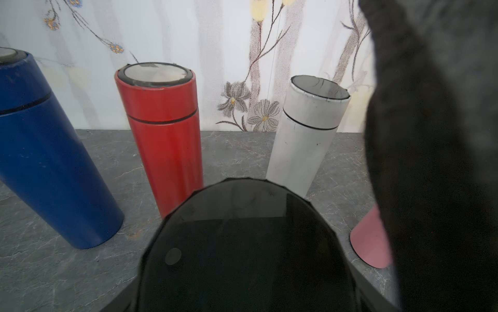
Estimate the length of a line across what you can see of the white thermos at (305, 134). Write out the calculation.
Real span ≈ 5.8 cm
Edge pixels: (279, 123), (330, 144)
Apparent span = √((330 − 279)² + (144 − 123)²) = 55 px
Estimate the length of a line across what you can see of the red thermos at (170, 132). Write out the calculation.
Real span ≈ 6.0 cm
Edge pixels: (136, 144), (199, 123)
Apparent span = √((199 − 136)² + (144 − 123)²) = 66 px
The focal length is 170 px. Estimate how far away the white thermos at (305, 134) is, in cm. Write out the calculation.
Distance from the camera = focal length × real span ÷ apparent span = 170 × 5.8 ÷ 55 = 17.9 cm
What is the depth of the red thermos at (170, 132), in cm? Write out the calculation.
Distance from the camera = focal length × real span ÷ apparent span = 170 × 6.0 ÷ 66 = 15.5 cm
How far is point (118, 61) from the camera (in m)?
0.38
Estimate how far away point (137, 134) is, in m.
0.15
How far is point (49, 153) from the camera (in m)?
0.16
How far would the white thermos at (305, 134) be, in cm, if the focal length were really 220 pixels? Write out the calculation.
Distance from the camera = focal length × real span ÷ apparent span = 220 × 5.8 ÷ 55 = 23.2 cm
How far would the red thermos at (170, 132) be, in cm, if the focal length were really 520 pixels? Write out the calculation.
Distance from the camera = focal length × real span ÷ apparent span = 520 × 6.0 ÷ 66 = 47.3 cm
